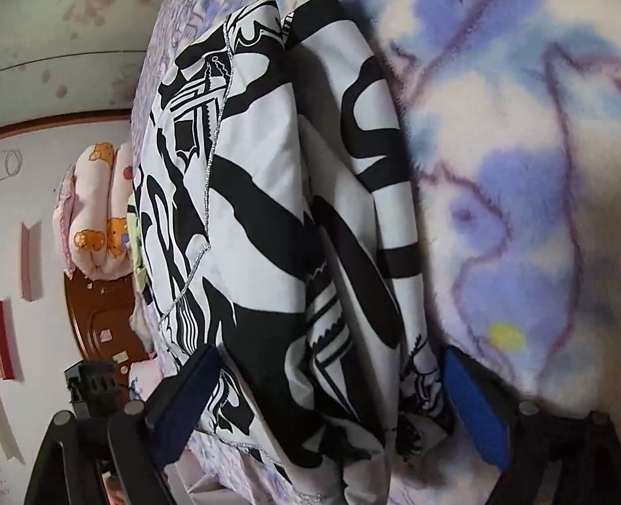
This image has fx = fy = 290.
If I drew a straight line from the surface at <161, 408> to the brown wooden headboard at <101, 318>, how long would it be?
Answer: ~175.5 centimetres
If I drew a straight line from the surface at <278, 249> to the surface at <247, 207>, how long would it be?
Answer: ~2.3 centimetres
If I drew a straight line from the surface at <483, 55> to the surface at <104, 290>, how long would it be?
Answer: ~188.1 centimetres
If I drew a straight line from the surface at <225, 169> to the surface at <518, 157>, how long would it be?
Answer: ~11.1 centimetres
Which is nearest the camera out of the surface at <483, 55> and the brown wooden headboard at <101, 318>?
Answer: The surface at <483, 55>
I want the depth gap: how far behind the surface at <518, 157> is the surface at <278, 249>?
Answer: ~3.6 centimetres
